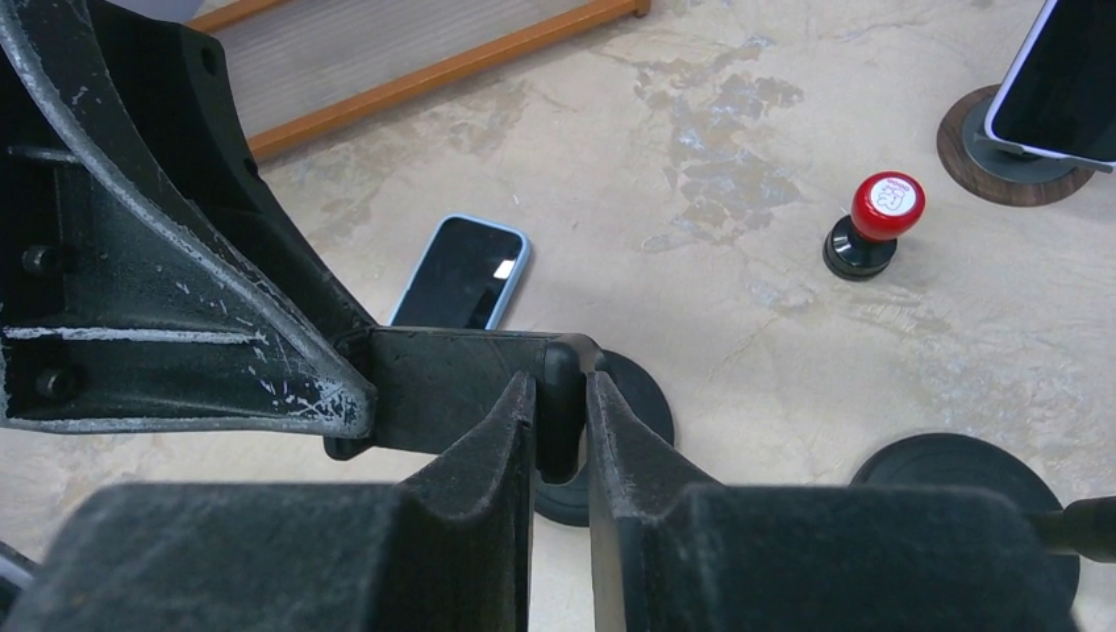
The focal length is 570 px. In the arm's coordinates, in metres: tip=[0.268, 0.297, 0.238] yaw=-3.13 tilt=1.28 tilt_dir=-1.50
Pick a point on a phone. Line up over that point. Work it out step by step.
Phone: at (466, 275)
Spot straight below the gripper: (562, 383)
Offset right in the image ≈ -0.116 m
Offset up in the image ≈ 0.144 m
Image right, in the arm's axes = (cos(yaw), sin(yaw)) = (cos(-3.13), sin(-3.13)) = (-1.000, -0.012)
Image up, in the arm's axes = (-sin(yaw), cos(yaw)) = (0.012, -1.000)
Move = offset right × image right + offset up × image up = -0.116 × (-1.000, -0.012) + 0.144 × (0.012, -1.000) = (0.118, -0.143) m
New position = tip + move = (0.268, 0.297) + (0.118, -0.143) = (0.386, 0.154) m
Length of the move = √(0.118² + (-0.143)²) = 0.185 m
Lined up to begin with (within 0.02 m)? 0.185 ≥ 0.02, so no
